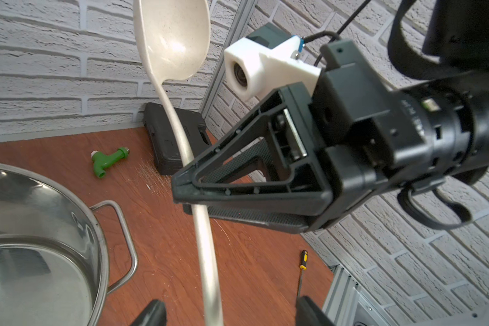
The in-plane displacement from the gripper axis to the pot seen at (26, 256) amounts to 31.5 cm left and 14.1 cm down.
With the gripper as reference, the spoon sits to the left.
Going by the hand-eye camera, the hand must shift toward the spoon up.
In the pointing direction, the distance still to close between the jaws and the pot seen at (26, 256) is 17.1 cm.
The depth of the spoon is 17.6 cm.
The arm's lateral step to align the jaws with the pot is 31.5 cm left.
